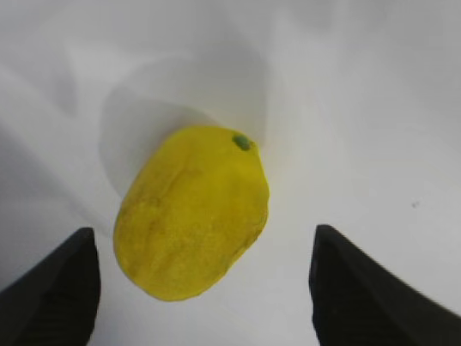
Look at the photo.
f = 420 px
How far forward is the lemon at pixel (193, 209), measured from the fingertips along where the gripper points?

10 mm

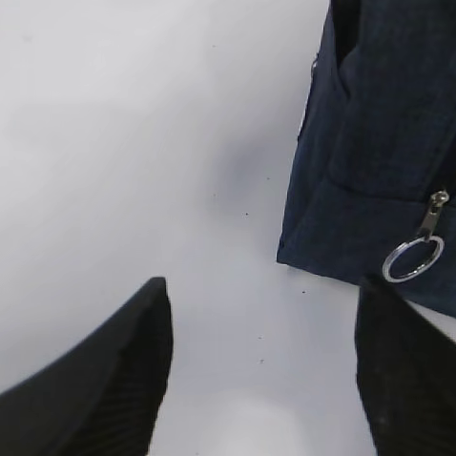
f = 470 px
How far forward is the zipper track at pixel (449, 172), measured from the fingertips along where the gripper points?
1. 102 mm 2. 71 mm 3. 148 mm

2. 71 mm

